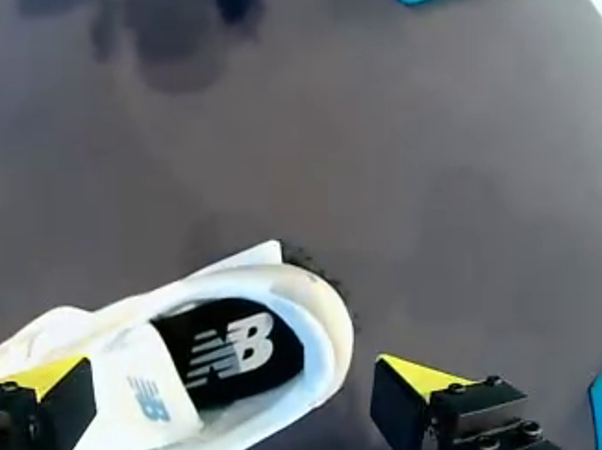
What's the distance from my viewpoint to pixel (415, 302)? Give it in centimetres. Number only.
27.1
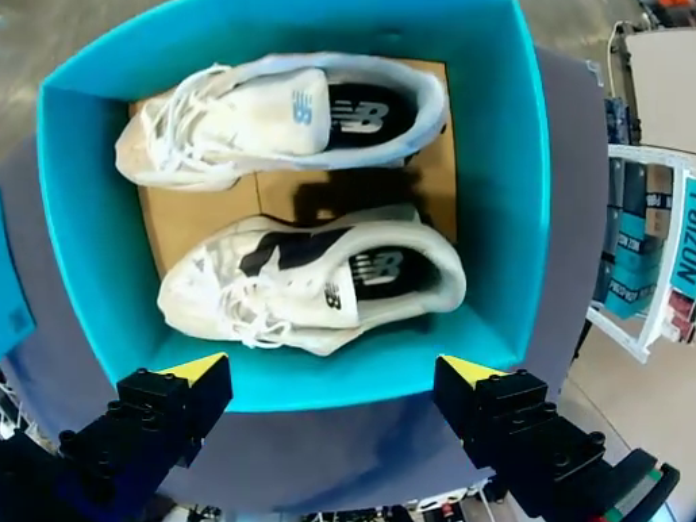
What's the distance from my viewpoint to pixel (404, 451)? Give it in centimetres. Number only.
44.6
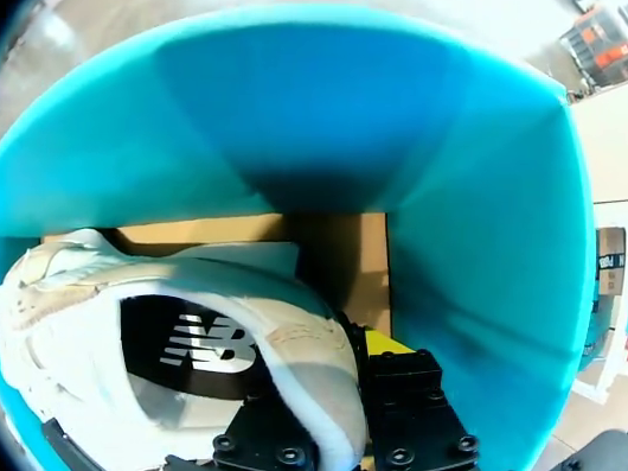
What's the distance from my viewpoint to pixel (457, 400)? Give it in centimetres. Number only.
8.1
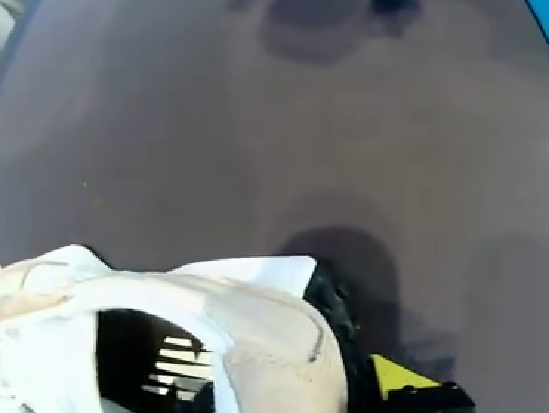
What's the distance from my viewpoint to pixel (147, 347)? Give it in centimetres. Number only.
12.4
